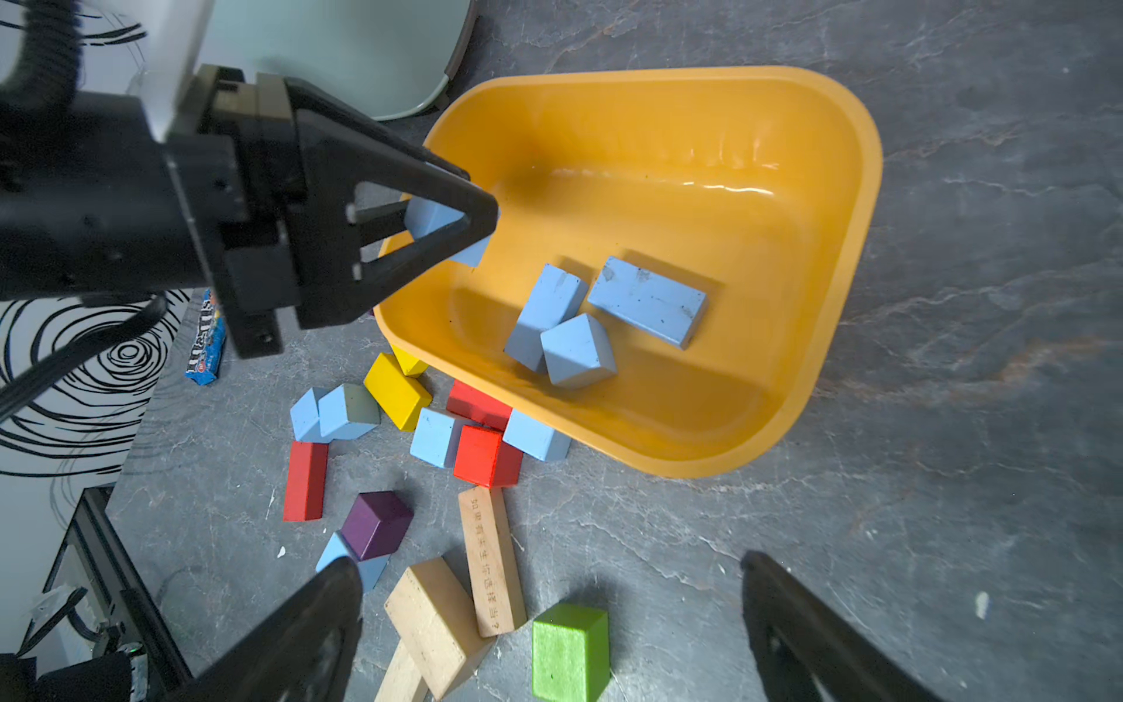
Where is the blue building block seen at 633,293 vertically in the frame compared to the green cube seen at 571,630, up or down? up
Based on the image, is the blue building block seen at 633,293 less than 4 cm across? Yes or no? Yes
Please state whether the blue building block seen at 633,293 is down or up from the yellow tub seen at 711,174 in the image frame. down
Work out the camera-relative left/right, up/down and forward/back move that takes the pale blue block seen at 575,344 to the spot where the yellow tub seen at 711,174 is. Use cm. Use signs: + is left and down and forward. [-7.7, -9.0, 0.8]
